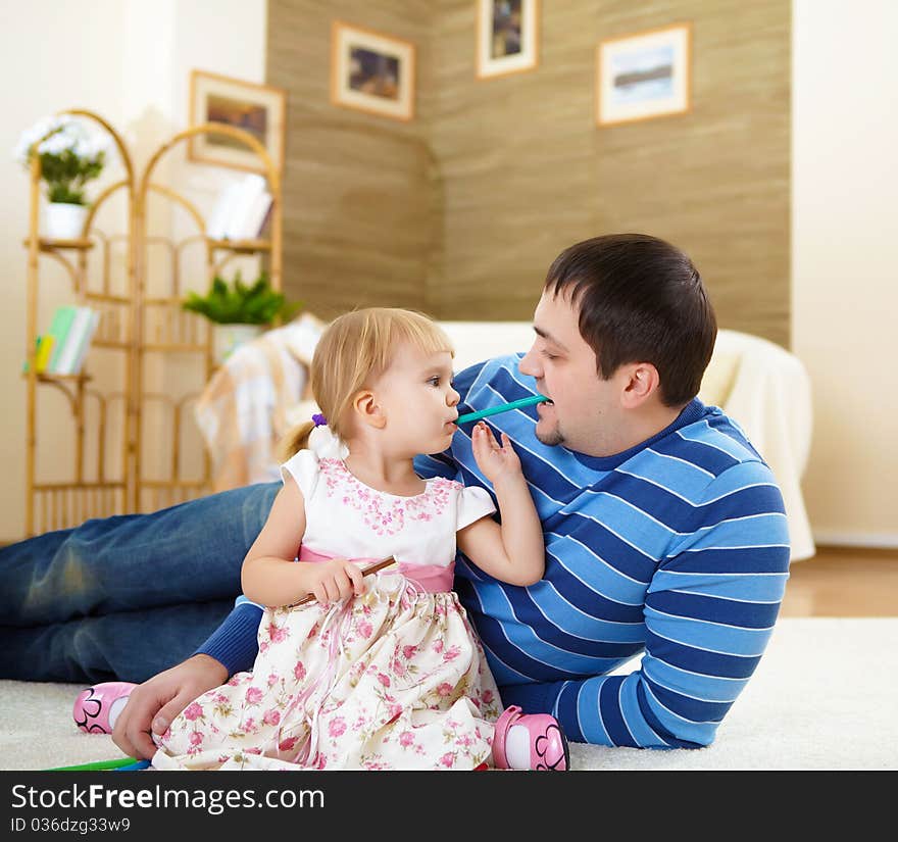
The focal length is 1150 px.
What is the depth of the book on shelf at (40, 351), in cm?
432.0
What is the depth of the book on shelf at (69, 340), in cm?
432.4
